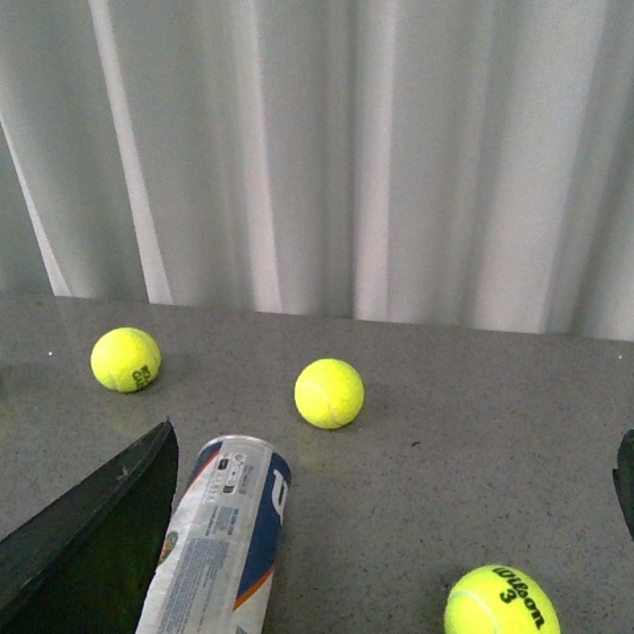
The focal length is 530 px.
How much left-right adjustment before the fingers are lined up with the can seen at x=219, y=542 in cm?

Should be 8.9cm to the left.

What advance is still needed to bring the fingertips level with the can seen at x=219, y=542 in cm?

Approximately 14.4cm.

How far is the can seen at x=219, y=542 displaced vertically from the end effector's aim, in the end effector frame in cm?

Shift 22.0cm down to line up.

